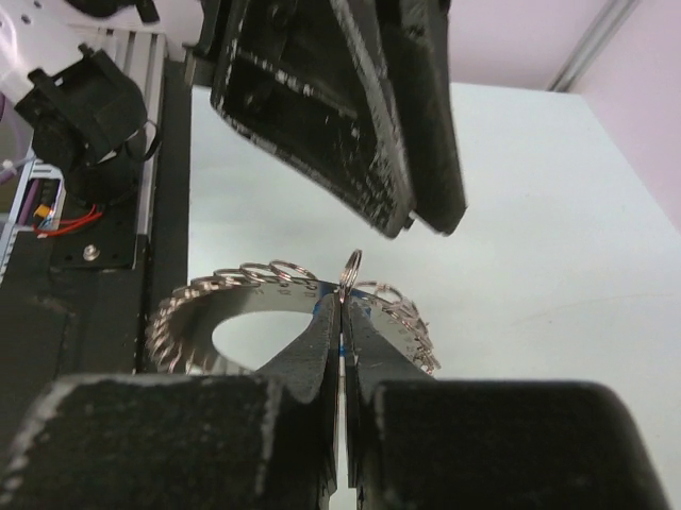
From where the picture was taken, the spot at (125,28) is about 0.610 meters away.
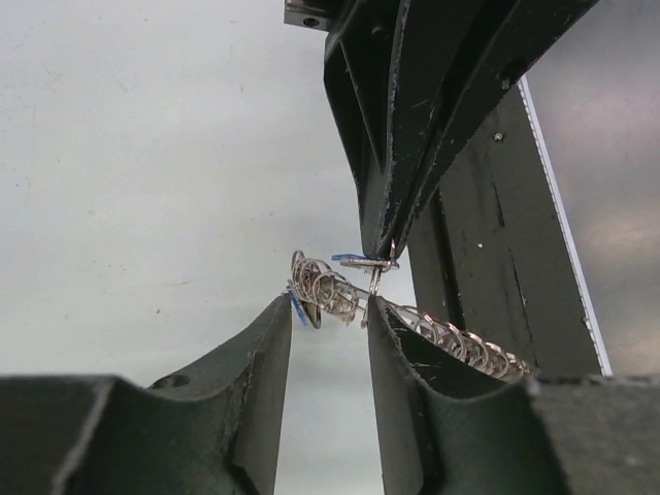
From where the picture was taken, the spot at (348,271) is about 0.392 meters away.
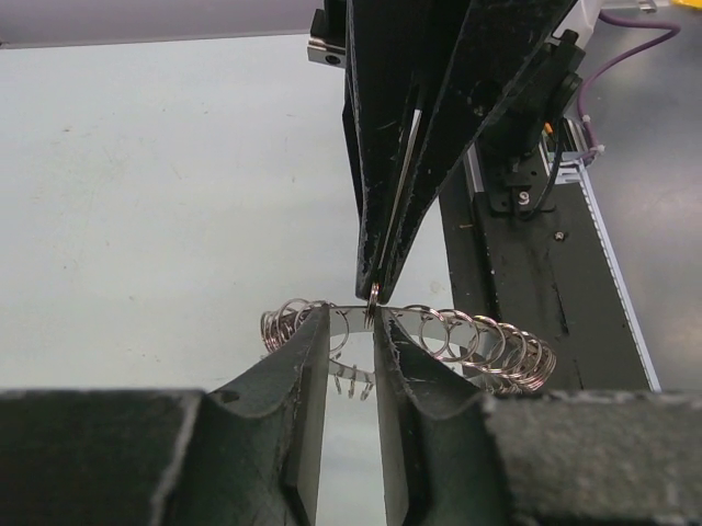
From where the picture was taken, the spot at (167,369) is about 0.397 meters away.
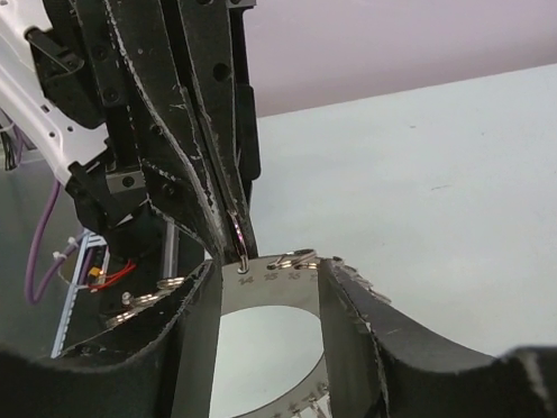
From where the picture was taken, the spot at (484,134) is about 0.639 meters away.
